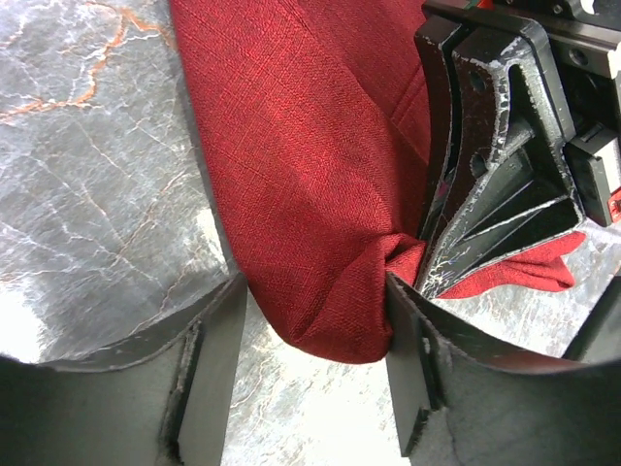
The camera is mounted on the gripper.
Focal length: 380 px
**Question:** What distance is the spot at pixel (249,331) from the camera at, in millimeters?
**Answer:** 162 millimeters

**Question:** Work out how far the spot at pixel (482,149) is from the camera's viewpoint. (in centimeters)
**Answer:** 13.6 centimeters

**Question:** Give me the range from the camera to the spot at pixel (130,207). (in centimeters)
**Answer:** 13.8 centimeters

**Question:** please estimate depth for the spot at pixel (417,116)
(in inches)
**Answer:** 8.3 inches

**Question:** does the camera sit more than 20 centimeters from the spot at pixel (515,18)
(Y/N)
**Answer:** N

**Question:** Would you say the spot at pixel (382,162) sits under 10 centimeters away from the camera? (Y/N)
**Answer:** N

